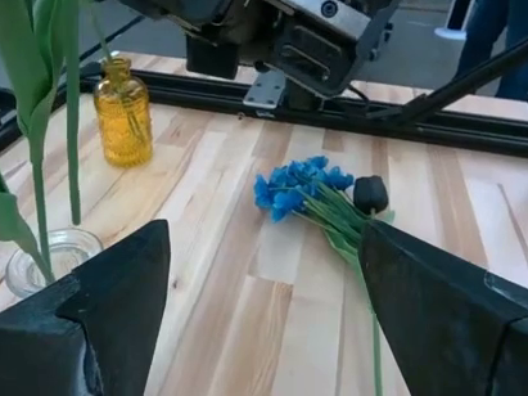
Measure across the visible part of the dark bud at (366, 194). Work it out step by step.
Physical size ≈ 3.3 cm
Endpoints: (353, 194), (387, 194)
Size in the image = 387 − 353 = 34 px
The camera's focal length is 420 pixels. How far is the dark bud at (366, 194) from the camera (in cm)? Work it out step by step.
Depth = focal length × physical size ÷ size in the image = 420 × 3.3 ÷ 34 = 40.8 cm
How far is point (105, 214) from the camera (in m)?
0.46
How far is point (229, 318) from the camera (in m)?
0.35
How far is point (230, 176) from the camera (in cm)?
51.5
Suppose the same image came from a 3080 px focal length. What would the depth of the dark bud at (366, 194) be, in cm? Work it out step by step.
Depth = focal length × physical size ÷ size in the image = 3080 × 3.3 ÷ 34 = 298.9 cm
